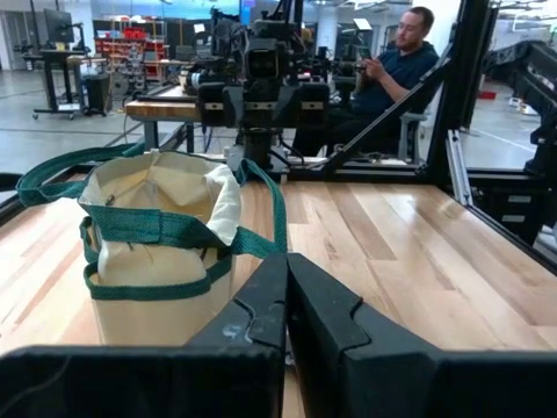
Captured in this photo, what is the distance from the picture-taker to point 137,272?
0.22 meters

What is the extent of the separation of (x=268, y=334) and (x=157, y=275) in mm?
175

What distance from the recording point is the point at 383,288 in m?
0.45

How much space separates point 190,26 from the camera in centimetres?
365.2

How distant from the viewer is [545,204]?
0.78 metres

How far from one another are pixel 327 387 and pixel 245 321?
0.02m

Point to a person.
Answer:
[402, 58]

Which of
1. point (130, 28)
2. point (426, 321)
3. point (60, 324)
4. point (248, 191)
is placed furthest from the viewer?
point (130, 28)

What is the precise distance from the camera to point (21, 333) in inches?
13.11

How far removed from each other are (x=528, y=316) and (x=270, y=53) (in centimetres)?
44.3

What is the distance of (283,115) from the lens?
20.09 inches

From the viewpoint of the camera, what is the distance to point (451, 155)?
730mm

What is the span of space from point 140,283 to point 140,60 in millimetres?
4210

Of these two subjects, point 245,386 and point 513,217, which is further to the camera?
point 513,217

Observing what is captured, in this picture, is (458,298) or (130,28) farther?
(130,28)

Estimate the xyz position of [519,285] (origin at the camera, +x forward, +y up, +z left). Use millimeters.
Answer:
(473, -93, -292)

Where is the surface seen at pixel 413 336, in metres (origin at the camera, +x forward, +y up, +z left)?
(0.063, -0.021, -0.022)

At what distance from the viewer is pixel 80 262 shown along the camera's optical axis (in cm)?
44.6
